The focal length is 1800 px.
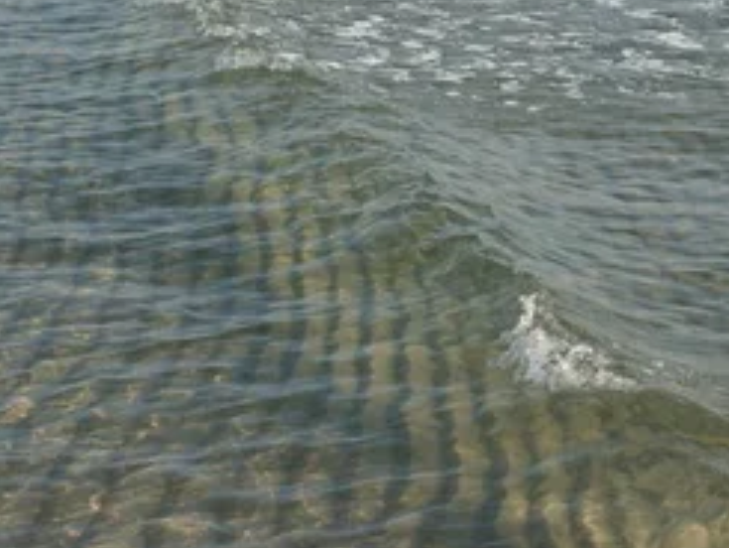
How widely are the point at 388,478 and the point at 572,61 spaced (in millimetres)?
6764

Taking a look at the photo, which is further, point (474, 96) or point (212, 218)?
point (474, 96)

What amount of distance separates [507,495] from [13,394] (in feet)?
9.34

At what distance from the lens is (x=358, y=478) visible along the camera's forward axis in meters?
8.91

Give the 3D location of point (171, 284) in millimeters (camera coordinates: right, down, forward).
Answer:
(-1174, 61, 11018)

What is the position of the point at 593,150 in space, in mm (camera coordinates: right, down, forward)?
(1670, -899, 13048)

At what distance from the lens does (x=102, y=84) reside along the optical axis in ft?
47.4

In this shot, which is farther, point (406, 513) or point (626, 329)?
point (626, 329)

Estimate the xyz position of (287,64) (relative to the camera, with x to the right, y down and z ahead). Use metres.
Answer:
(-0.63, -1.71, 14.63)

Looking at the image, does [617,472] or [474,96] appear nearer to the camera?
[617,472]

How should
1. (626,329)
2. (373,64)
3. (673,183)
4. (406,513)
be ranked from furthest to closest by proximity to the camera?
(373,64)
(673,183)
(626,329)
(406,513)

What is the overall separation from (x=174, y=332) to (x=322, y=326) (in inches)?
33.6

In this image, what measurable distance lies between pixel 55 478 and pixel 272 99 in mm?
5547

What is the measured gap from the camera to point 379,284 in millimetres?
10954

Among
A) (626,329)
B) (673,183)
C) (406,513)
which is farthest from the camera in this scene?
(673,183)

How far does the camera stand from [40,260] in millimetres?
11396

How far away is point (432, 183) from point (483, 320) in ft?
6.88

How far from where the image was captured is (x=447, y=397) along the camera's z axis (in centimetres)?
963

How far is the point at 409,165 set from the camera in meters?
12.6

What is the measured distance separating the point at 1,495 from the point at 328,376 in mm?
1924

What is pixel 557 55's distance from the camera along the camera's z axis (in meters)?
15.0

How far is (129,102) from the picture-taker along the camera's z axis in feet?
46.1

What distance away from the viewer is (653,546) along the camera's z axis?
8.30m
